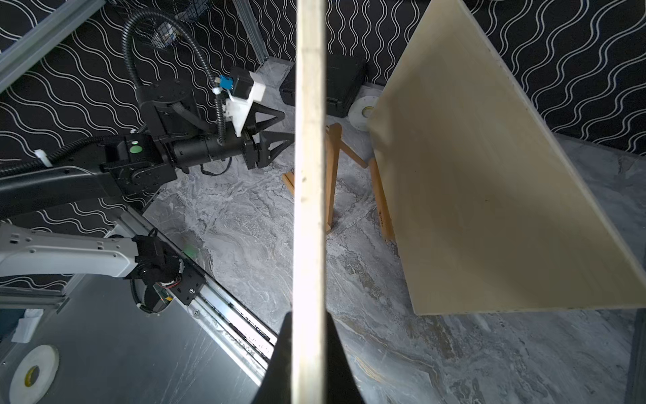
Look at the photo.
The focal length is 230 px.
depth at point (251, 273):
57 cm.
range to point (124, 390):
51 cm.
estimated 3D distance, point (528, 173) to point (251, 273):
54 cm.
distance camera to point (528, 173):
24 cm.
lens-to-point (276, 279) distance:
55 cm.
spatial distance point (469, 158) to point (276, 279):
45 cm.
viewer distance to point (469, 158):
31 cm.
